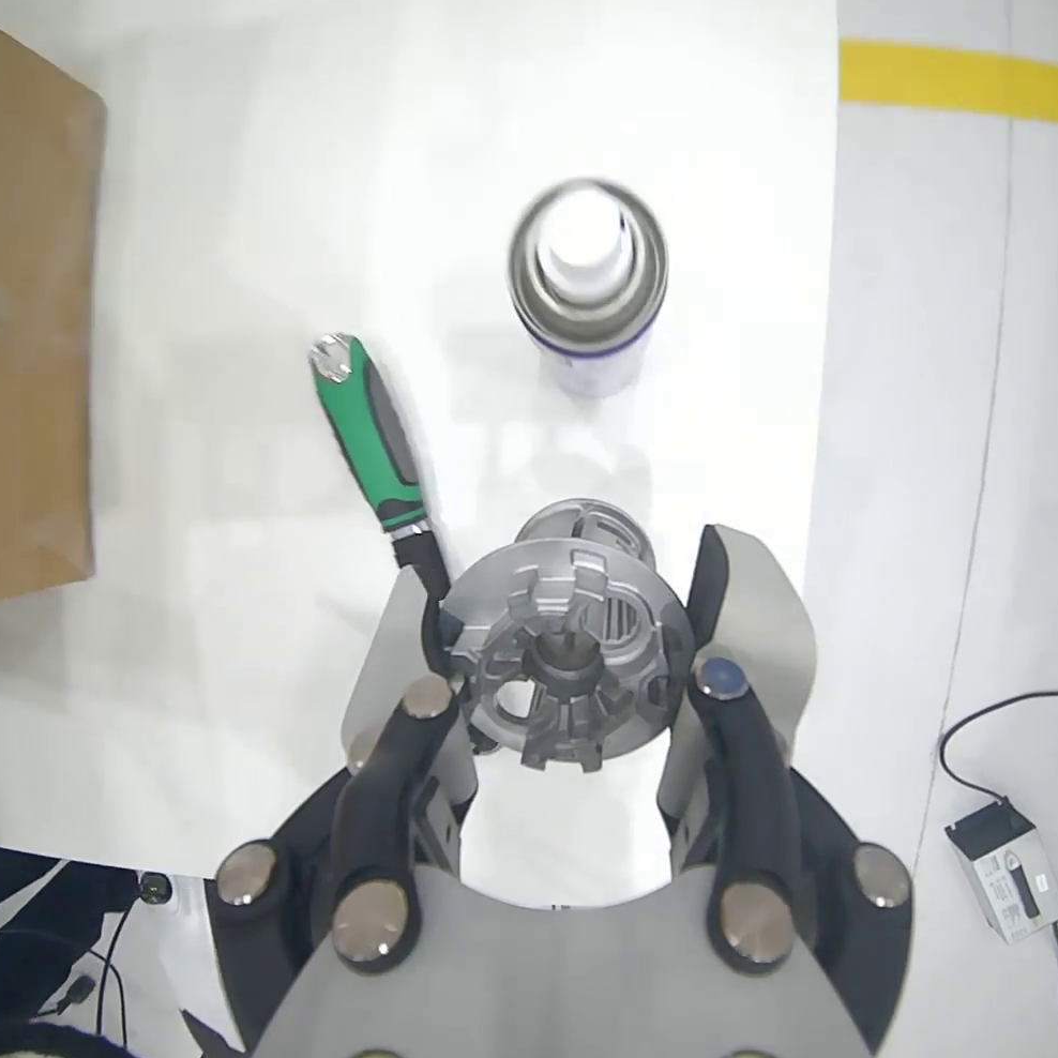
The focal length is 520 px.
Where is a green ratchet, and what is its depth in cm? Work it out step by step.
Position in the image: (365, 439)
Edge pixels: (356, 479), (411, 455)
Size in the image = √((411 - 356)² + (479 - 455)²) = 60 px
True size ≈ 2.6 cm
Distance from the camera = focal length · true size / size in the image = 520 · 2.6 / 60 = 22.5 cm
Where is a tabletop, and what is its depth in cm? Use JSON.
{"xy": [237, 141], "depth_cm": 22.7}
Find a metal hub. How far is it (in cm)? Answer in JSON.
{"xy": [556, 665], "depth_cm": 11.2}
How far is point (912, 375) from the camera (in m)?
0.811
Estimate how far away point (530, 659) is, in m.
0.112
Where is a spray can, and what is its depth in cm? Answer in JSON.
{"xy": [587, 292], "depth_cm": 13.0}
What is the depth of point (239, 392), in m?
0.247
